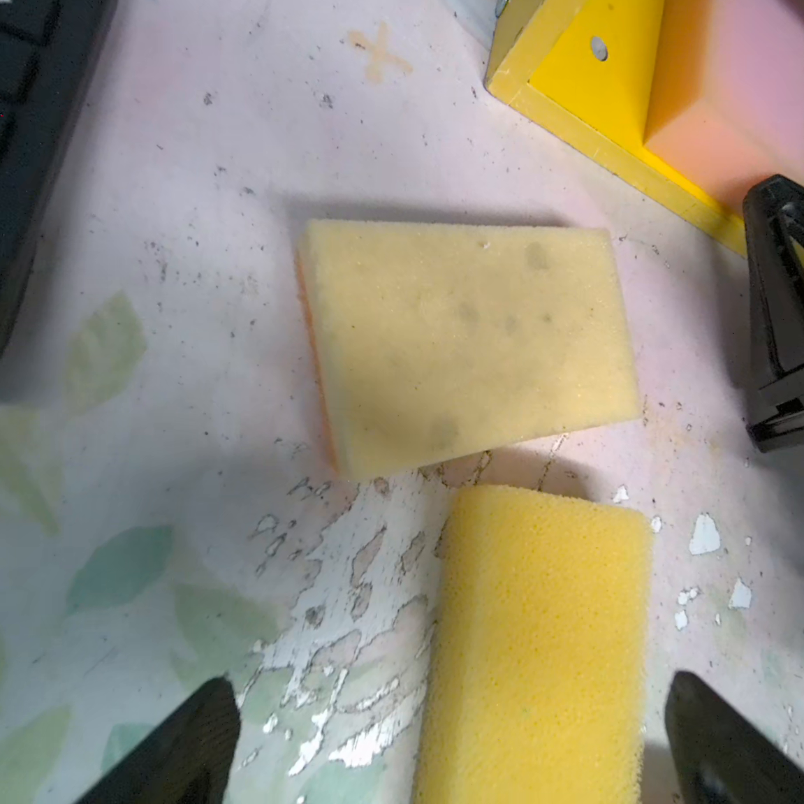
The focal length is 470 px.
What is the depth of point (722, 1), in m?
0.19
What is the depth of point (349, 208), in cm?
15.9
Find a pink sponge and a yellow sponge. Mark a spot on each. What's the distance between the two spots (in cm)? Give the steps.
Pink sponge: at (732, 115), depth ≈ 18.8 cm
Yellow sponge: at (531, 724), depth ≈ 14.0 cm
Gap in the image plane ≈ 21.7 cm
Depth gap = 18.8 − 14.0 = 4.8 cm
Total distance = √(gap in the image plane² + depth gap²) = √(21.7² + 4.8²) = 22.2 cm
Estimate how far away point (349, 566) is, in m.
0.15
